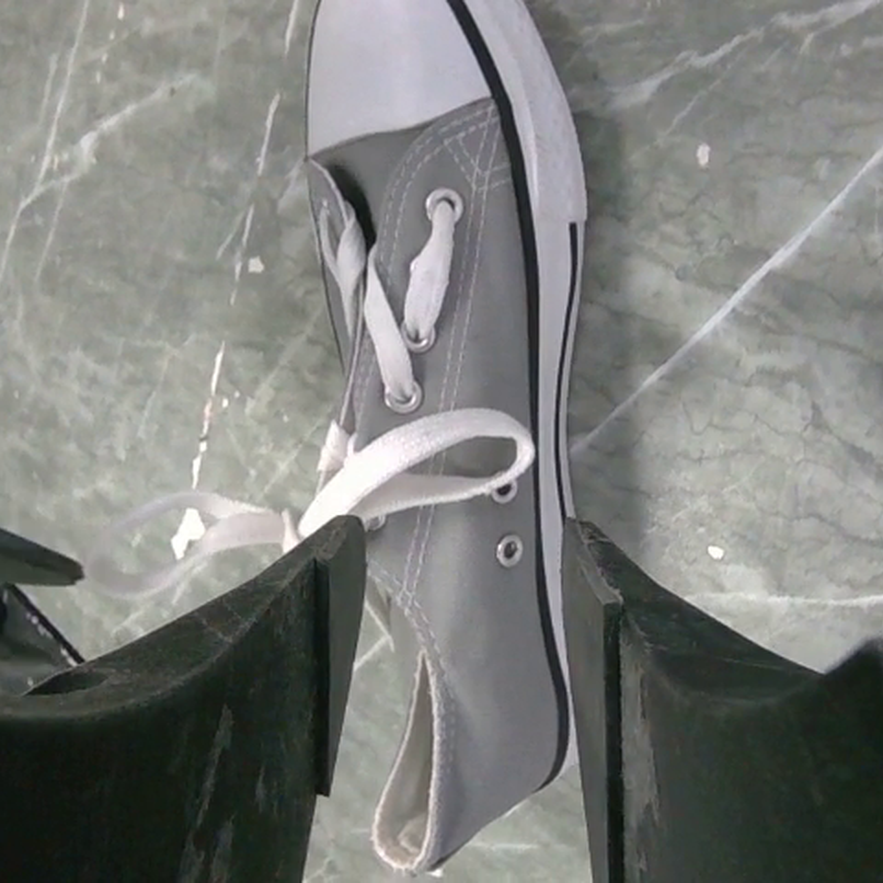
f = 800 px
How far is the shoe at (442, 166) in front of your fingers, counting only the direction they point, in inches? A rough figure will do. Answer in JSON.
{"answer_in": 4}
